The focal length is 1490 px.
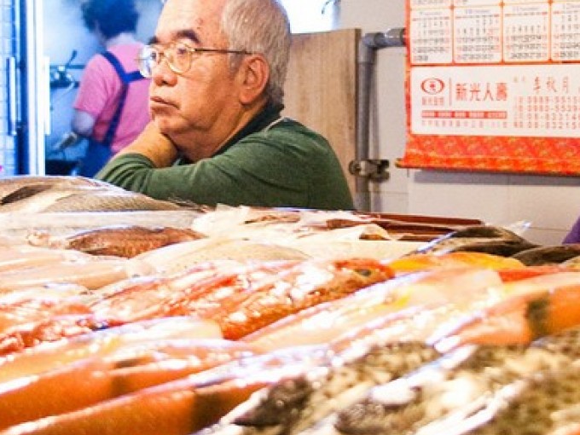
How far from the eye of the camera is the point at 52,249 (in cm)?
226

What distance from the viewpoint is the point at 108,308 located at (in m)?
1.69

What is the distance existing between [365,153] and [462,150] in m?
0.56

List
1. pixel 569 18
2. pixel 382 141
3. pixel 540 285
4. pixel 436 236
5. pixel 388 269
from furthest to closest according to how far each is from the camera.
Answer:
pixel 382 141 → pixel 569 18 → pixel 436 236 → pixel 388 269 → pixel 540 285

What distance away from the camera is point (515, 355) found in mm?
1148

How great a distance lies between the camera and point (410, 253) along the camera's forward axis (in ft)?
6.70

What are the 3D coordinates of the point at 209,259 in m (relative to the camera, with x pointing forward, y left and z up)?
(2.05, 0.11, -0.06)

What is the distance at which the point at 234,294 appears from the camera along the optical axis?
1.67m

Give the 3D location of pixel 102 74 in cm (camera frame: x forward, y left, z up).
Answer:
(795, 101, 77)

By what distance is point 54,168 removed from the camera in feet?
28.9

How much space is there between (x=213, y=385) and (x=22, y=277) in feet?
2.82

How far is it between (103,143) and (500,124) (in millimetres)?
3468

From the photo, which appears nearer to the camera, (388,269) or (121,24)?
(388,269)

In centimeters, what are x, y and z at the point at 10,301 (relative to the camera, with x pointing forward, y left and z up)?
(177, 34, -10)

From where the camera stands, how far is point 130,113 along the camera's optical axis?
7950 mm

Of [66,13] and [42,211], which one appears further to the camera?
[66,13]

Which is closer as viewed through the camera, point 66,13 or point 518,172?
point 518,172

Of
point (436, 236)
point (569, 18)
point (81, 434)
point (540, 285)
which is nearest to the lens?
point (81, 434)

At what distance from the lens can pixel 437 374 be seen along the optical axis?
111 centimetres

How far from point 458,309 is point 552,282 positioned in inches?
3.7

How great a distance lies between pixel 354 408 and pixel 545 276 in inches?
19.7

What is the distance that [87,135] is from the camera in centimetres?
801

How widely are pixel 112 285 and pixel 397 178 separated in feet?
12.2
